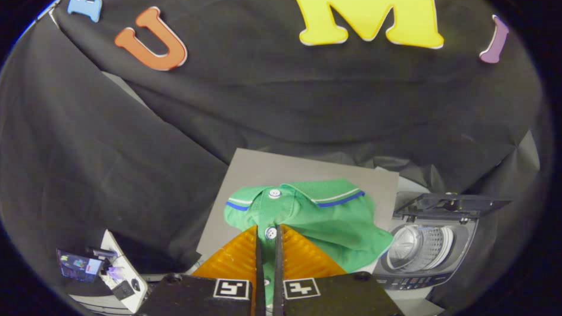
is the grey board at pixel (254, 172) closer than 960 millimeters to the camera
yes
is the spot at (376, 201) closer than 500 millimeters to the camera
yes
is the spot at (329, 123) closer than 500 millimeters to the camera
no
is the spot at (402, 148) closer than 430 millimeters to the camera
no
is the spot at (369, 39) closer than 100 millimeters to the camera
no
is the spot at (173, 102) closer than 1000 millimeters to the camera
yes
